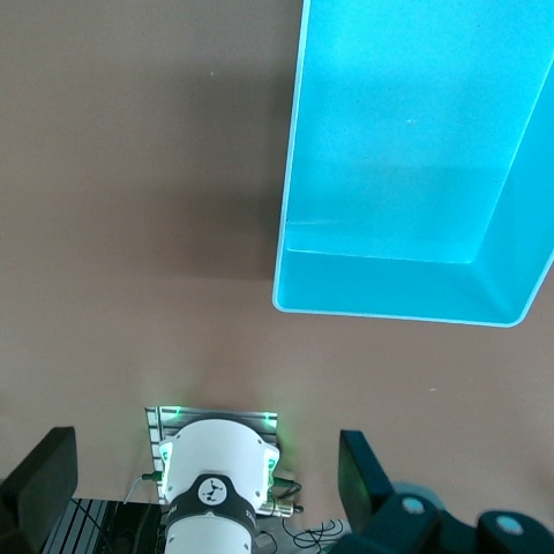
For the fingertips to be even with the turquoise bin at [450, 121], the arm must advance 276 mm.
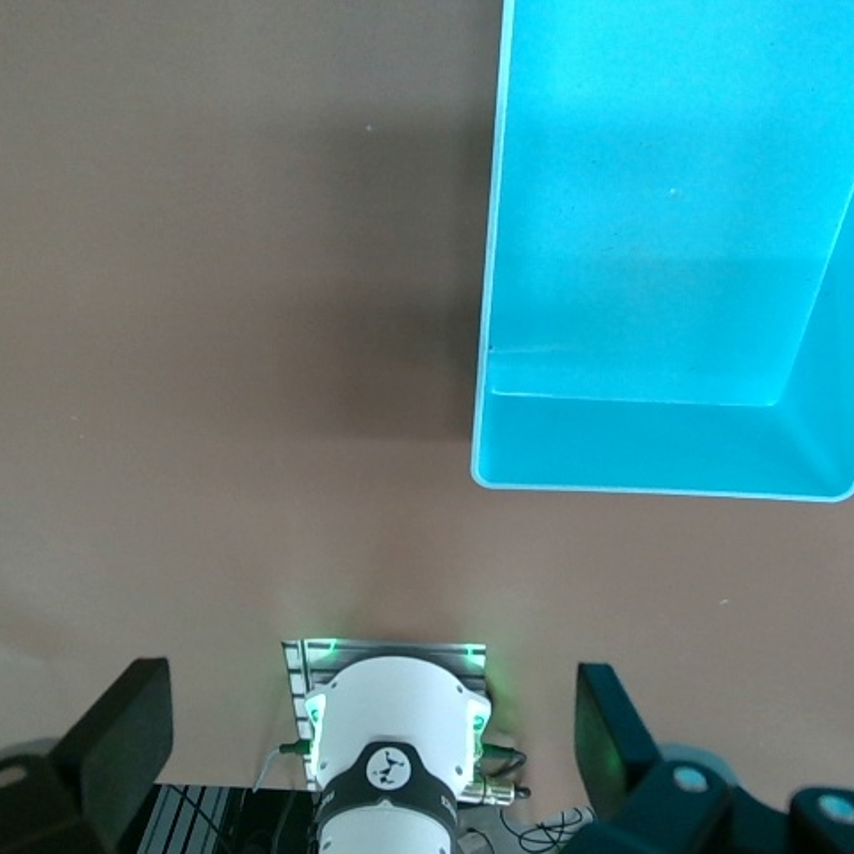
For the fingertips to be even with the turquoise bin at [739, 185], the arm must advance 278 mm.
